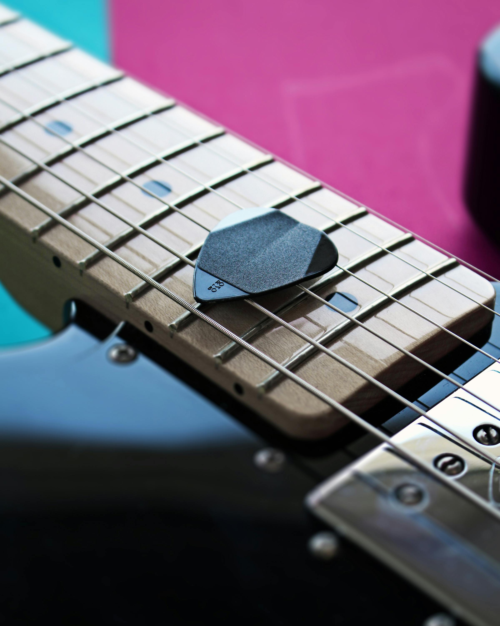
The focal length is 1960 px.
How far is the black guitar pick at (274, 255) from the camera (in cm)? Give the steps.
Endpoints: (192, 282), (337, 250)
True size: about 2.8 cm
Apparent size = sqrt((337 - 192)^2 + (282 - 250)^2) = 148 px
Distance = focal length * true size / apparent size = 1960 * 2.8 / 148 = 37.1 cm
